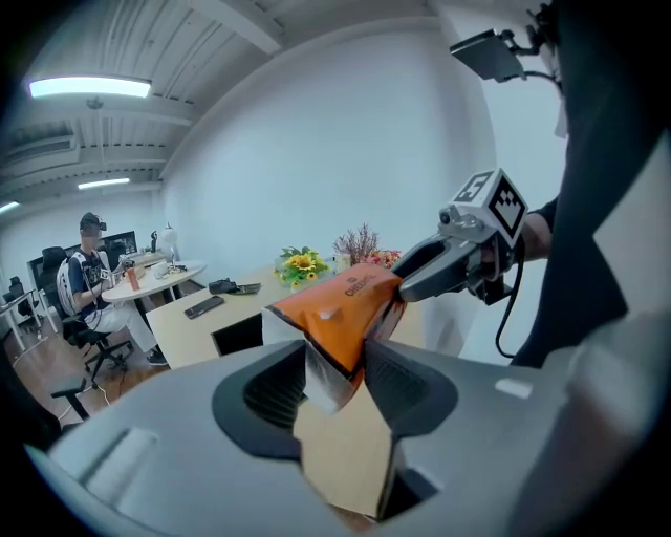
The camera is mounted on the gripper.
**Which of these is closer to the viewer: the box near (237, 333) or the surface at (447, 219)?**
That's the surface at (447, 219).

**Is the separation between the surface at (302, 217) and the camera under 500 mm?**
no

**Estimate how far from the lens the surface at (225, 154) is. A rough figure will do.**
Approximately 1377 mm.

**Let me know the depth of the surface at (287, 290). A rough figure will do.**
Looks like 737 mm.

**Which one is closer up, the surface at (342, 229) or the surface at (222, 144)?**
The closer one is the surface at (342, 229).

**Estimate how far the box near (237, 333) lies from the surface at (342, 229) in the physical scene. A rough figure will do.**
About 910 mm, straight-line.

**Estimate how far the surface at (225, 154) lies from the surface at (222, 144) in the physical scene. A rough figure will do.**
Best guess: 187 mm.

